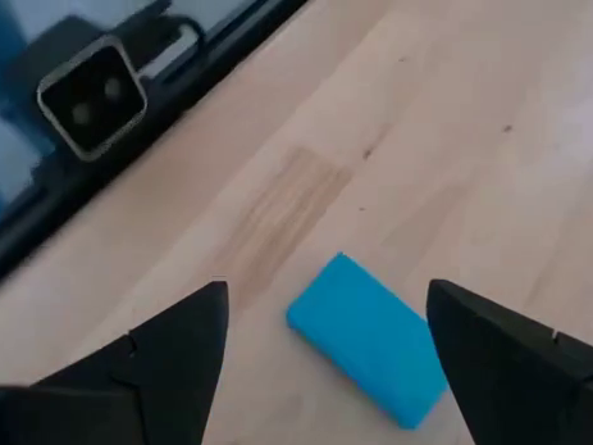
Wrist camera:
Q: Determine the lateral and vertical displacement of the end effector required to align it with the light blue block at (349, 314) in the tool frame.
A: right by 0.4 in / down by 1.2 in
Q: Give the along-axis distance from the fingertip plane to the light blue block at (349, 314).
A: around 1.7 in
